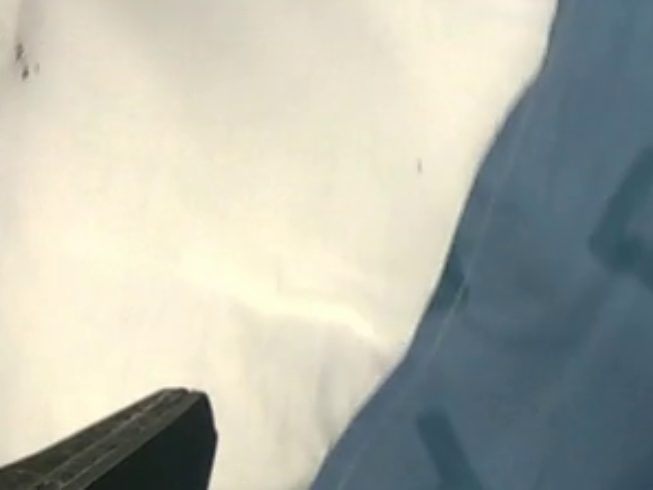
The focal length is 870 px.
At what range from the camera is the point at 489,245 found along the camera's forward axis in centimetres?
33.5

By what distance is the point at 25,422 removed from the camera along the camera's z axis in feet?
1.411

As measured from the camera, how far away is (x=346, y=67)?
36.3cm

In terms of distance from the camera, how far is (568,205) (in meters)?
0.322

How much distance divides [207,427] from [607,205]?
0.217 m

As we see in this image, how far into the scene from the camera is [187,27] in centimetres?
39.9

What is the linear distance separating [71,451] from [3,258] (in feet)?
1.118

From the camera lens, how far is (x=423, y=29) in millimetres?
348

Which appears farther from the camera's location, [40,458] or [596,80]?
[596,80]

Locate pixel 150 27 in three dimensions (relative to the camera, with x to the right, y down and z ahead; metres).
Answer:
(-0.077, -0.097, 0.406)

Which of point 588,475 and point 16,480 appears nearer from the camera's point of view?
point 16,480

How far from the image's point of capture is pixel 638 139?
31.6cm

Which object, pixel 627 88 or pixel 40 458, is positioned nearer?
pixel 40 458

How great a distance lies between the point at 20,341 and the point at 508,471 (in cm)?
24.0

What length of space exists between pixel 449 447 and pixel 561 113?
141 mm

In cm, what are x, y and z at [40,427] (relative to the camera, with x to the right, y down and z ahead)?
(-13.4, 8.7, 42.7)

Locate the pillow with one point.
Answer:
[242, 91]

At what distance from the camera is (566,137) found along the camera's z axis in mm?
323
